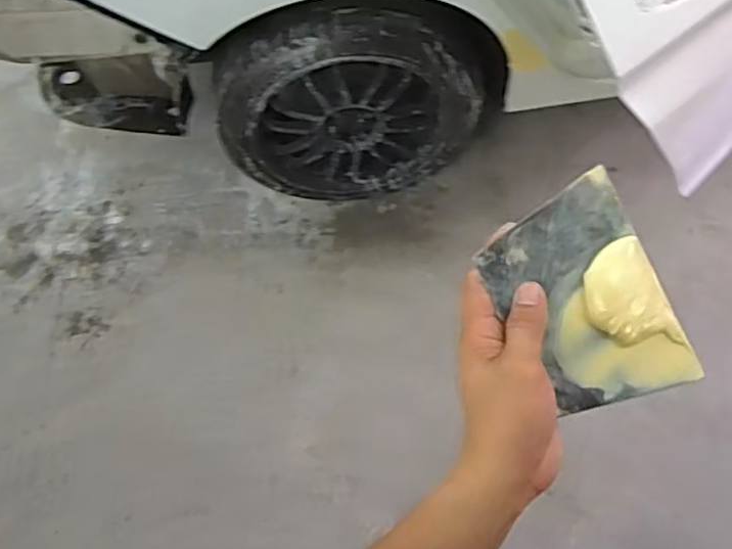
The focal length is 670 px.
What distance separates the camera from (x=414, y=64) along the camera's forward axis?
1.423m

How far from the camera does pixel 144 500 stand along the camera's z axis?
1610mm

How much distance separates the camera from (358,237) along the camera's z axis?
1827mm

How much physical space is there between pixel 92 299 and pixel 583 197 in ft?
5.197

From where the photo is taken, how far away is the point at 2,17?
1298mm

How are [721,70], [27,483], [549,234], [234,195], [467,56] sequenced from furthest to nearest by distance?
[234,195] > [27,483] > [467,56] > [721,70] > [549,234]

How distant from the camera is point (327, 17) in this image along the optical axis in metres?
1.298

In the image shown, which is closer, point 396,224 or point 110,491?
point 110,491

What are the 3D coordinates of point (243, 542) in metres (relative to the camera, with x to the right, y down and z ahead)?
(-0.288, 0.631, 1.578)

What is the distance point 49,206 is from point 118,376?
1.985 feet

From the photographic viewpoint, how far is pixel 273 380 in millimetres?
1658

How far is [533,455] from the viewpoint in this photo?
386mm

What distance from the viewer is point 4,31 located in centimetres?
132.0

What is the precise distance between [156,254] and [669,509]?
138.8cm

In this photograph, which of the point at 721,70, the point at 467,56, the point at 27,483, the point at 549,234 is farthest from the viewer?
the point at 27,483

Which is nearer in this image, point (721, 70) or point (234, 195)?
point (721, 70)

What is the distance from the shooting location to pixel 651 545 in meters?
1.451

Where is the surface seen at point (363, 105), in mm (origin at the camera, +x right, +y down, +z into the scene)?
(-6, -383, 1518)

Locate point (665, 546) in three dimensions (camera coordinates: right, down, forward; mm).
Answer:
(649, 590, 1451)

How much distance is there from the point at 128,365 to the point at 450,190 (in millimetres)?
969

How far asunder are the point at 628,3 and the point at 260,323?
127.5 cm

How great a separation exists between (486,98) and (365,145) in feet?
1.030

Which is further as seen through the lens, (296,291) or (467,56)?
(296,291)
